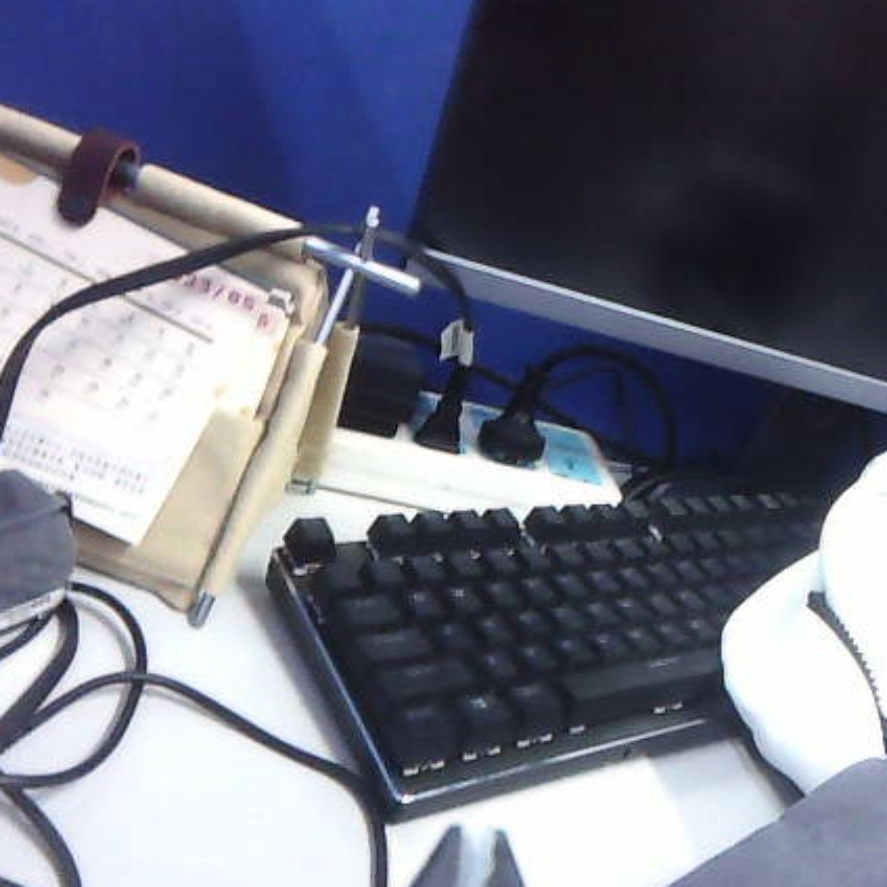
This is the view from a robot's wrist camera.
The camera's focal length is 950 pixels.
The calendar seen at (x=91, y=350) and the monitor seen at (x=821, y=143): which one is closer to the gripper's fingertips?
The calendar.
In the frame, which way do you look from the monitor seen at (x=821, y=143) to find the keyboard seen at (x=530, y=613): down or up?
Down.
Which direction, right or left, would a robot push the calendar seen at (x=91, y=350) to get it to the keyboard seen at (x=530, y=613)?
Right.
